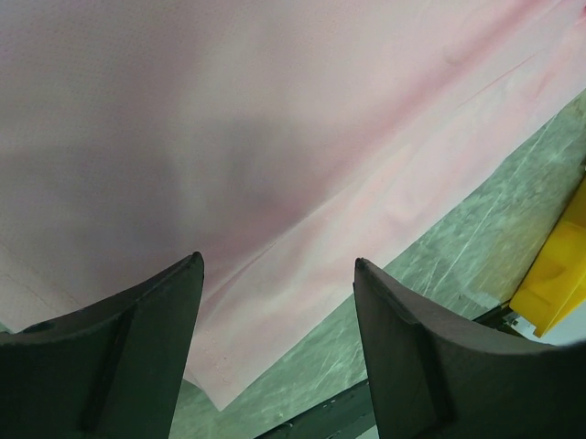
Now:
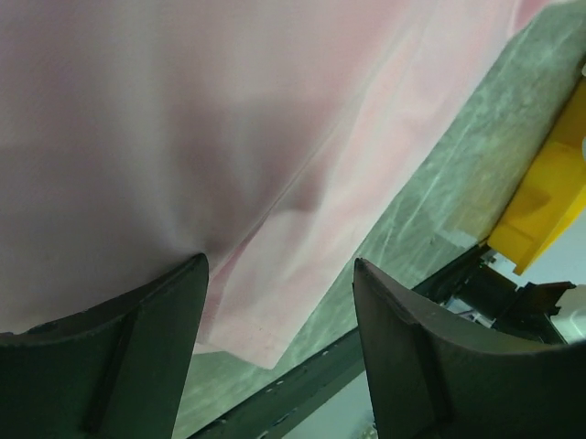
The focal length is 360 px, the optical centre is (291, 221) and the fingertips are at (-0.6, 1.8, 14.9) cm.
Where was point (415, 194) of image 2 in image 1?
[449, 256]
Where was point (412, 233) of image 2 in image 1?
[445, 288]
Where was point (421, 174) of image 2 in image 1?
[454, 241]
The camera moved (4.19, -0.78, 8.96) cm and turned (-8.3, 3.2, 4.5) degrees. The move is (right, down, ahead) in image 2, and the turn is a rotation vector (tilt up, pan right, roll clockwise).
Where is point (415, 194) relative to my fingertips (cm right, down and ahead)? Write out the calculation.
Match in image 1: (449, 256)
Lens distortion: small
Corrected for the turn = (449, 256) rotated by (8.3, -3.2, -4.5) degrees = (426, 192)
Parallax in x = 426 - 415 = 11 px
Pixels from centre = 426 - 291 = 135 px
Depth = (focal length * move right - pixels from centre * move ahead) / parallax = (360 * 4.19 - 135 * 8.96) / 11 = (1508.4 - 1209.6) / 11 = 298.8 / 11 = 27.2 cm
Right of the camera = (x - centre x) * depth / focal length = (415 - 291) * 27.2 / 360 = 9.4 cm
Down from the camera = (y - centre y) * depth / focal length = (194 - 221) * 27.2 / 360 = -2.0 cm
From the fingertips = (right, down, depth) - fingertips = (9.4, -2.0, 27.2) - (-0.6, 1.8, 14.9) = (10.0, -3.8, 12.3) cm
Between the fingers? no
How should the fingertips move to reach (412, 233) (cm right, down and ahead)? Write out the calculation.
Match in image 1: (445, 288)
Lens distortion: small, but the shift is too small to rely on once the turn is undone
Depth: about 30.4 cm
Right of the camera = (x - centre x) * depth / focal length = (412 - 291) * 30.4 / 360 = 10.2 cm
Down from the camera = (y - centre y) * depth / focal length = (233 - 221) * 30.4 / 360 = 1.0 cm
From the fingertips = (right, down, depth) - fingertips = (10.2, 1.0, 30.4) - (-0.6, 1.8, 14.9) = (10.8, -0.8, 15.5) cm
Between the fingers? no
